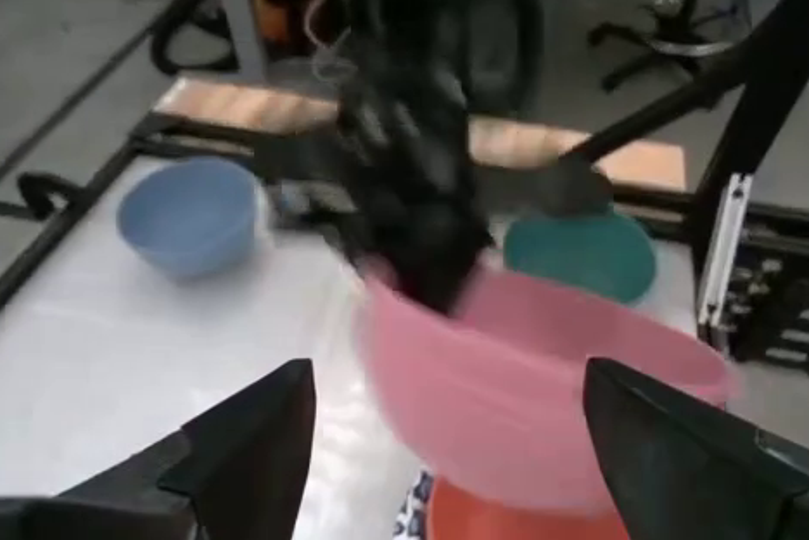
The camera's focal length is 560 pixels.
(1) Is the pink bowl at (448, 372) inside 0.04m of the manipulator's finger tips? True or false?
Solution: False
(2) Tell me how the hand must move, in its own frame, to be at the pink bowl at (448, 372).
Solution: Right 0.007m / down 0.038m / forward 0.075m
